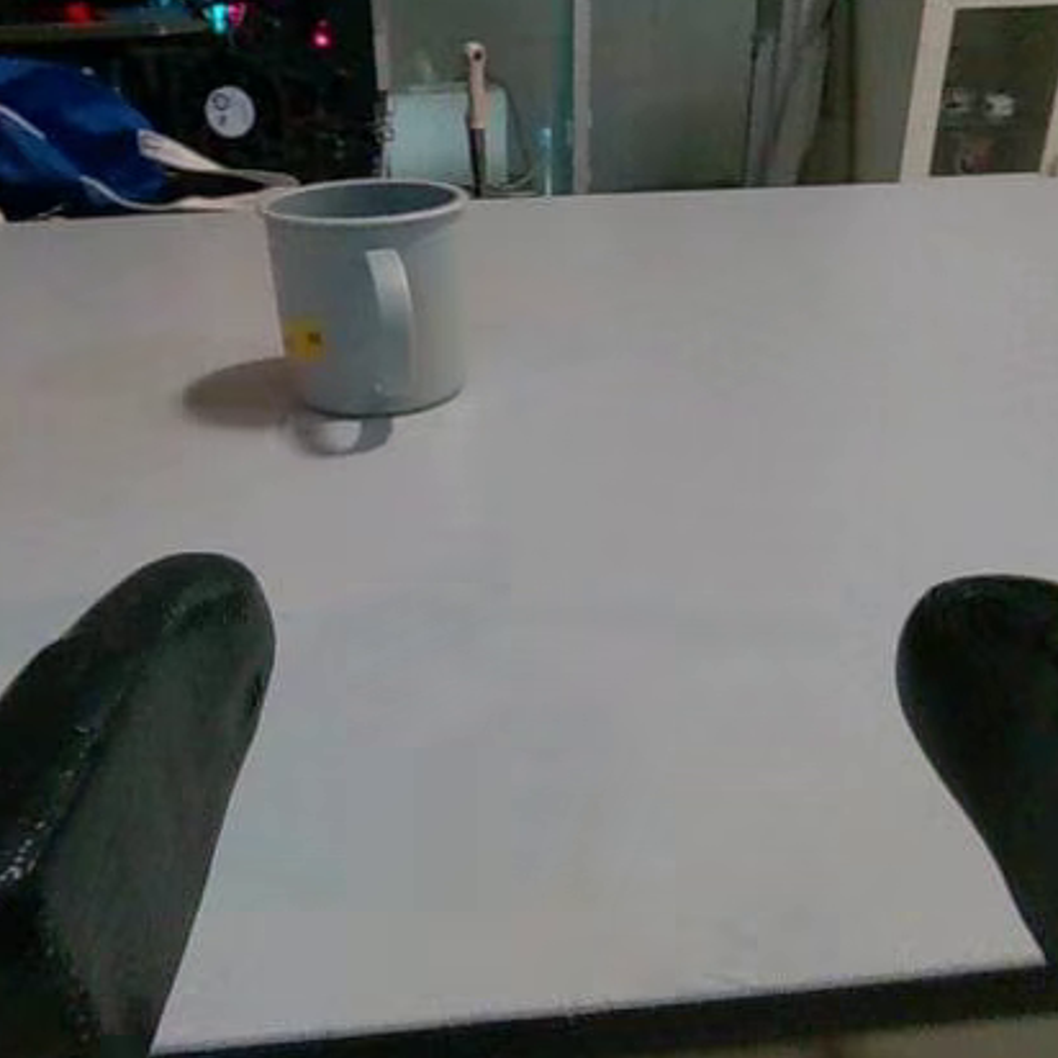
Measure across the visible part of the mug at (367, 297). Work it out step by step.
Physical size ~ 7.0 cm
Endpoints: (278, 297), (458, 297)
Size in pixels = 458 - 278 = 180 px
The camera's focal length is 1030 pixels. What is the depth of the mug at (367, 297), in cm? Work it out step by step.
Distance from the camera = focal length * physical size / size in pixels = 1030 * 7.0 / 180 = 40.1 cm
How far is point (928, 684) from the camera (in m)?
0.099
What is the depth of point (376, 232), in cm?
37.4
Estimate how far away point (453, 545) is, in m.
0.320
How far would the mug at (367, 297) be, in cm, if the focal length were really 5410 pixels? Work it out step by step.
Distance from the camera = focal length * physical size / size in pixels = 5410 * 7.0 / 180 = 210.4 cm
